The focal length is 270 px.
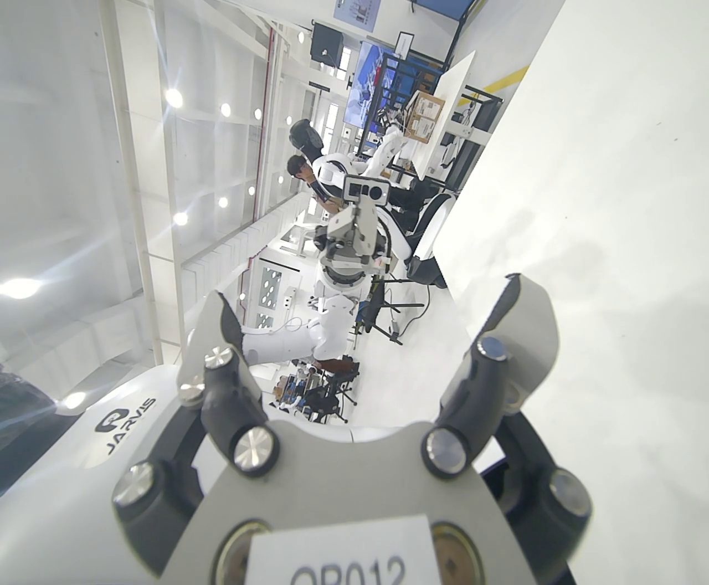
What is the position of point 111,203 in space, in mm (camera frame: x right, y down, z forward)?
(-3022, -931, 2952)

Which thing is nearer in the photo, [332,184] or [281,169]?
[332,184]

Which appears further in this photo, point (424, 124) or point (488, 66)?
point (488, 66)

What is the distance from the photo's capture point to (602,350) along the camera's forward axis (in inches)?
7.82

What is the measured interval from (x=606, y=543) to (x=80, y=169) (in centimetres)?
408.2

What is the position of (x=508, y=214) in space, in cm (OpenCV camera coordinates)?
(22.6, -9.9, 37.8)

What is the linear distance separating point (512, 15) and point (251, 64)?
13.144 ft

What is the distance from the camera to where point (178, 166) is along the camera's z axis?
3.652 m

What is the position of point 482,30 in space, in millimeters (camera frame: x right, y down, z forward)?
(1465, -2993, 2971)

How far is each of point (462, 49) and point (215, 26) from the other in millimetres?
3485

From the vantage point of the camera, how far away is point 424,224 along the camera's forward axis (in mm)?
1896

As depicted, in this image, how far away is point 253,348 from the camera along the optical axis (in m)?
0.595

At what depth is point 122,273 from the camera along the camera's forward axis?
351.6 centimetres

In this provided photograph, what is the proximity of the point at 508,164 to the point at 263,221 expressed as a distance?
5.674 meters

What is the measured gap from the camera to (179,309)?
412.3 centimetres

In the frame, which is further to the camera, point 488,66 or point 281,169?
point 281,169

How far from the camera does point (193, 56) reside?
10.732 ft

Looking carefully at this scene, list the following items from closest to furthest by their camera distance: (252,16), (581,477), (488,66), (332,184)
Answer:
(581,477) < (332,184) < (488,66) < (252,16)

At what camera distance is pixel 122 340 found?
3.766m

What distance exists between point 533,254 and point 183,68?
4.720 m

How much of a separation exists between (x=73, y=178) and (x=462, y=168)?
3881 mm

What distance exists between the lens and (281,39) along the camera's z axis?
4.558 meters

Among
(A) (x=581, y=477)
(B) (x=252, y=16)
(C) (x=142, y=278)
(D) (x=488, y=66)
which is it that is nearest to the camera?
(A) (x=581, y=477)
